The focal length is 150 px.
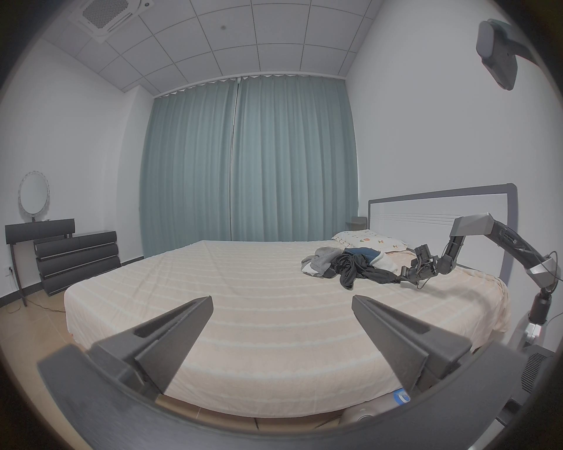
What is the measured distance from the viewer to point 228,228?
192.8cm

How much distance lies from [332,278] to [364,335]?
1.210 feet

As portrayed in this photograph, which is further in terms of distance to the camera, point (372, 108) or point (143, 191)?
point (143, 191)

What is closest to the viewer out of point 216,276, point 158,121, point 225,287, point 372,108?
point 225,287

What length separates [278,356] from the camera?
0.272 metres

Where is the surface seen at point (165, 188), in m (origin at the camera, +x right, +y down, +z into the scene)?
(-1.699, -0.538, 1.890)

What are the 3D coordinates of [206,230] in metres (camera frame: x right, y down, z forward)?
(-0.996, 0.083, 1.932)

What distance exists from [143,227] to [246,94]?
8.601ft

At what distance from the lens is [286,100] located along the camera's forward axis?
5.926ft

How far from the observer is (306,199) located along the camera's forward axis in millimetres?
1913

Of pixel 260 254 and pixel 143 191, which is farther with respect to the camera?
pixel 143 191

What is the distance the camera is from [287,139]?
185.2 centimetres

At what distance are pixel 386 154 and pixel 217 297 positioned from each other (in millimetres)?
1771

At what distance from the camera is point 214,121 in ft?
5.959

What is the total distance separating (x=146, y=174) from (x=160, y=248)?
1.221 meters

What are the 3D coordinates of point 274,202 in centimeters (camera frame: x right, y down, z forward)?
(-8.0, -27.9, 191.1)

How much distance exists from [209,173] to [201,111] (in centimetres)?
105.5

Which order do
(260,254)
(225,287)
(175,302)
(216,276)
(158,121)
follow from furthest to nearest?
(158,121)
(260,254)
(216,276)
(225,287)
(175,302)

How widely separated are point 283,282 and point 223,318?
0.314 m

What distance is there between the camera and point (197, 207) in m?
1.910

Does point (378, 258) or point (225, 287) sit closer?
point (225, 287)

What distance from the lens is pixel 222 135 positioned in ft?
6.019

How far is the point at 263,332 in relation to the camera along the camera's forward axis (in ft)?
1.145
